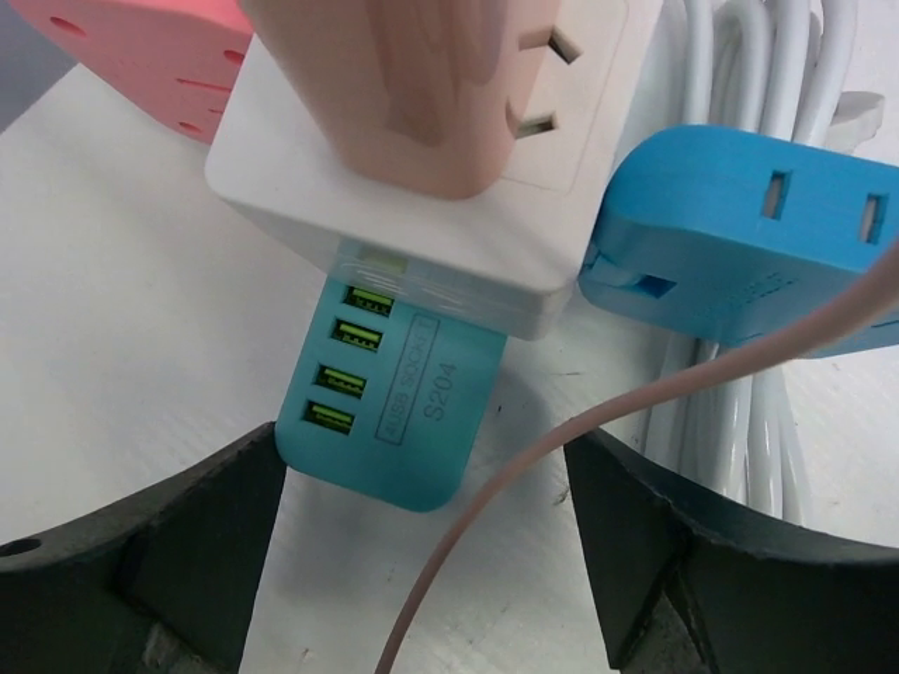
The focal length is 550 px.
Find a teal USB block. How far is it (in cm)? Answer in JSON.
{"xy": [391, 385], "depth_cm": 13.3}
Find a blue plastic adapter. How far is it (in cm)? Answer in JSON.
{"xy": [728, 232], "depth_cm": 8.6}
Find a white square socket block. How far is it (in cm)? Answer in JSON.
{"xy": [492, 260], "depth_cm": 8.2}
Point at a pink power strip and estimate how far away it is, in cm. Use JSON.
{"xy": [170, 55], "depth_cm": 11.6}
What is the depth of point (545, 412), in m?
0.171
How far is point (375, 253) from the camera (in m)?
0.090
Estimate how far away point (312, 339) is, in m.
0.134
